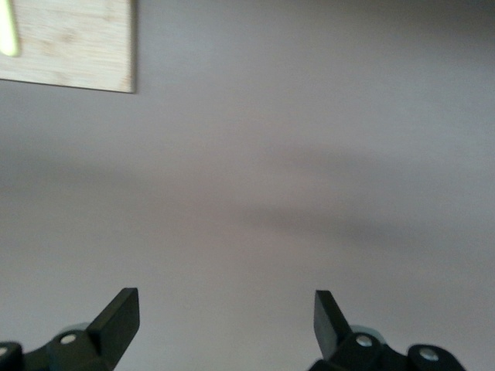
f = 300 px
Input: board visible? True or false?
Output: true
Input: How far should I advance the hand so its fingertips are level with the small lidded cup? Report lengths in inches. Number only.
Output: not found
